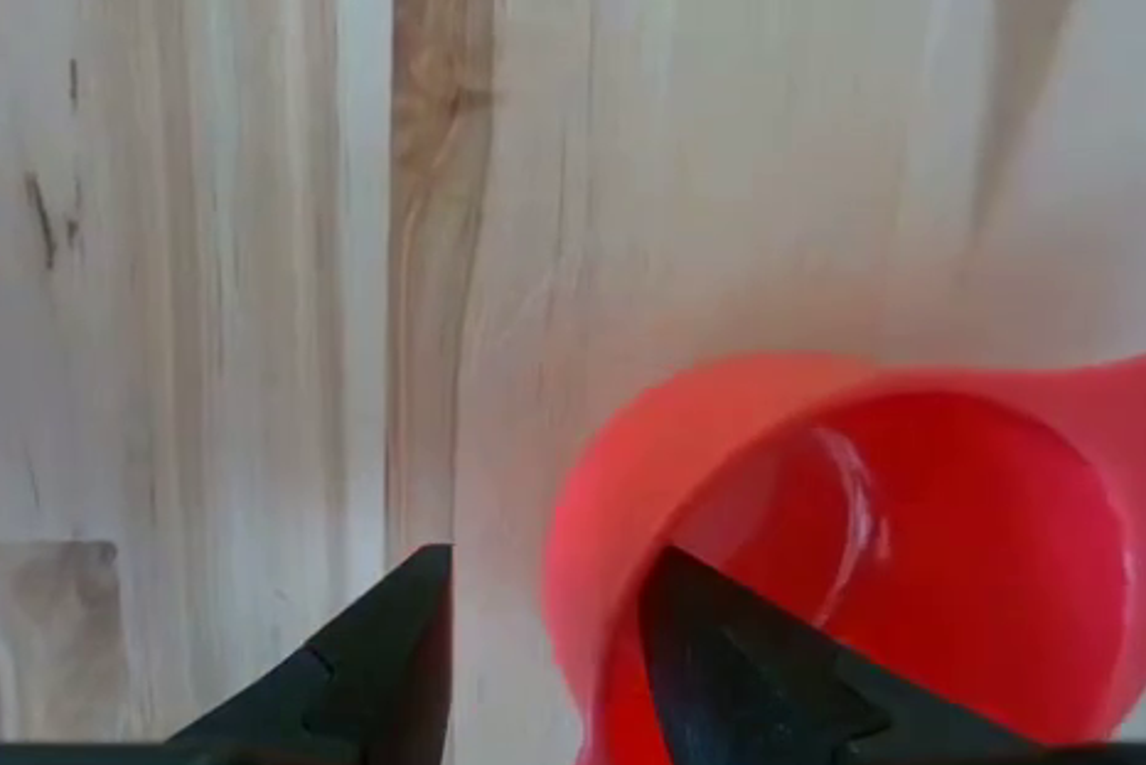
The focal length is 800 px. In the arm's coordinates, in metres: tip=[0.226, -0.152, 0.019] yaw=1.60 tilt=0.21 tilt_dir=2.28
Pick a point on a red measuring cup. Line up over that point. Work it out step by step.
Red measuring cup: at (999, 522)
Where the gripper would land: (555, 584)
Error right in the picture ≈ 0.073 m
Error up in the picture ≈ 0.003 m
Picture right, in the arm's axes = (cos(yaw), sin(yaw)) = (cos(1.60), sin(1.60)) = (-0.029, 1.000)
Picture up, in the arm's axes = (-sin(yaw), cos(yaw)) = (-1.000, -0.029)
Move = error right × picture right + error up × picture up = 0.073 × (-0.029, 1.000) + 0.003 × (-1.000, -0.029) = (-0.005, 0.073) m
New position = tip + move = (0.226, -0.152) + (-0.005, 0.073) = (0.221, -0.079) m
Length of the move = √((-0.005)² + 0.073²) = 0.073 m
Lined up before the move (within 0.02 m)? 0.073 ≥ 0.02, so no
